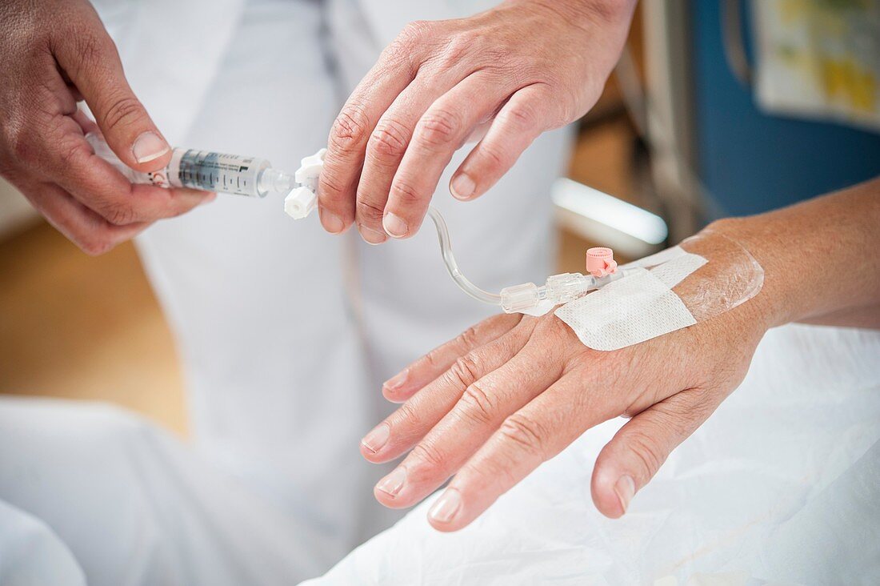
Prompt: Compared to 4 cm, is the syringe at (207, 171) wider? True or false?
Response: False

Prompt: From this vantage point, how far off is the white gauze tape at (634, 303), in cm? Round it. Reply in plain English.
Response: 47 cm, roughly.

Prompt: In this image, is the white plastic connector at (546, 293) narrower than 3 cm? True or false?
Response: True

Prompt: What distance is the white plastic connector at (546, 293) from the camera at, in cm? Round it. Reply in plain English.
Response: 48 cm from the camera.

